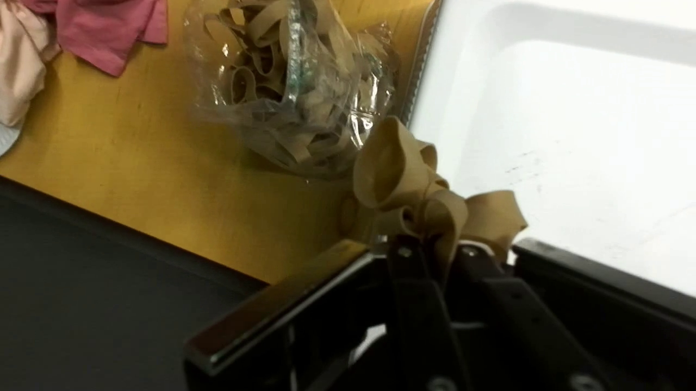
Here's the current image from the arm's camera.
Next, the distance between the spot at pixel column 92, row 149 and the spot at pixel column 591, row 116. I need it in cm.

56.2cm

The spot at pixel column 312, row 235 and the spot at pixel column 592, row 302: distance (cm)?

40.6cm

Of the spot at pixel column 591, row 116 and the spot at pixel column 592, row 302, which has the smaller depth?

the spot at pixel column 592, row 302

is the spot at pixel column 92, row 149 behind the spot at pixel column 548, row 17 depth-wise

yes

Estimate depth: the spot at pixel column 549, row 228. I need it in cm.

29.9cm

